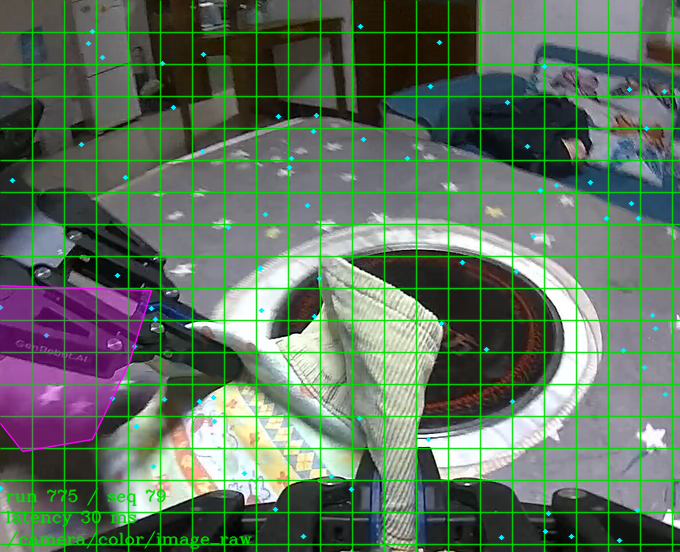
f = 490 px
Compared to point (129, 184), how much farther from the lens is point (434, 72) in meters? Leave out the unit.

1.80

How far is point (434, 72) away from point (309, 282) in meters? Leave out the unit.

2.46

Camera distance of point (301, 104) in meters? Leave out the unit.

3.26

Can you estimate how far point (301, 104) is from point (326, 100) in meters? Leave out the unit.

0.26

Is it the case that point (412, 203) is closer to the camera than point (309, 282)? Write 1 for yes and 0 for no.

0

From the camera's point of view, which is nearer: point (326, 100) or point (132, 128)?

point (326, 100)

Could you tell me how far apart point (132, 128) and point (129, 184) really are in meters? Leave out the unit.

4.02

